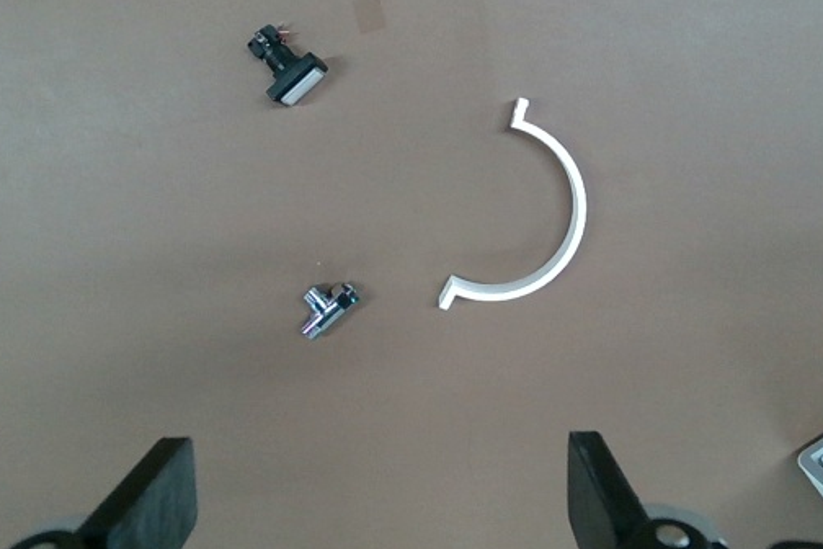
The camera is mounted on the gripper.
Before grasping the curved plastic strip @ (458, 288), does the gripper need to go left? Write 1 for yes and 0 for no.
0
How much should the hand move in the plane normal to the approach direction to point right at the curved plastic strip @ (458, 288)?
3.9cm right, 4.1cm down
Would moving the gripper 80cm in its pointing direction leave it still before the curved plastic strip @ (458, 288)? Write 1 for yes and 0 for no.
0
